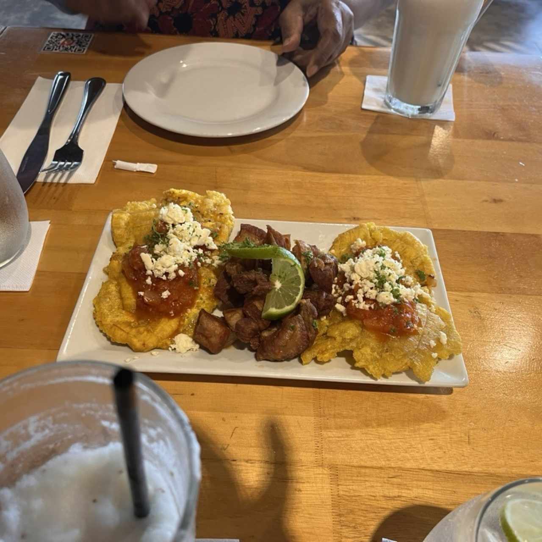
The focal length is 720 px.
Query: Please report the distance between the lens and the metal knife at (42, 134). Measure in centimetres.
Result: 77 centimetres
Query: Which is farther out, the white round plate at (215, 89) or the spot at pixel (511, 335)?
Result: The white round plate at (215, 89)
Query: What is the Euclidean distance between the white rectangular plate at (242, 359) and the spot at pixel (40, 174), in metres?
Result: 0.31 metres
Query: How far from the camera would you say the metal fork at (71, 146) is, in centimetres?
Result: 76 centimetres
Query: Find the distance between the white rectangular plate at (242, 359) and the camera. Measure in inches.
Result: 23 inches
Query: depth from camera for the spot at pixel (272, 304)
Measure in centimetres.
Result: 59 centimetres
